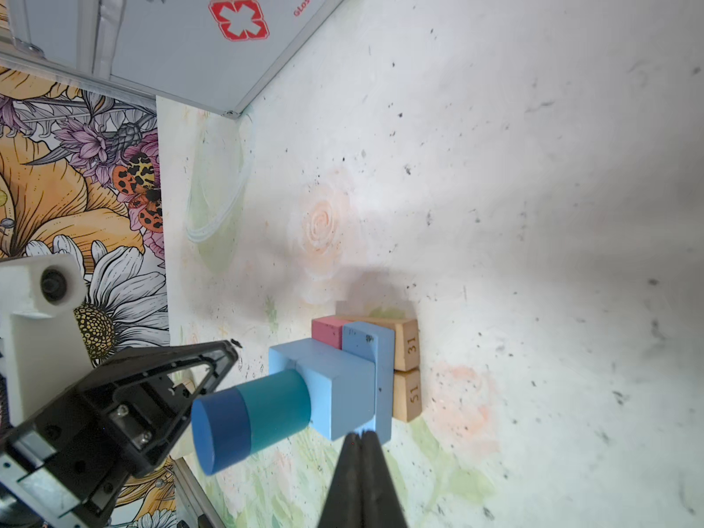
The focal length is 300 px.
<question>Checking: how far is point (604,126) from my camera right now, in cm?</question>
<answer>10.8 centimetres.</answer>
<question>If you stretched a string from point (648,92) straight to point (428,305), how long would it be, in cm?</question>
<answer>11.4 centimetres.</answer>
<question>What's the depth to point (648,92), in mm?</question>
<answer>99 millimetres.</answer>
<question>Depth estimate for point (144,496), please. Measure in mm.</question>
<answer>614 millimetres.</answer>
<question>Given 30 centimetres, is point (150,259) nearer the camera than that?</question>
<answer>Nope.</answer>
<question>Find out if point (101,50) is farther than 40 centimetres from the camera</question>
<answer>Nope.</answer>
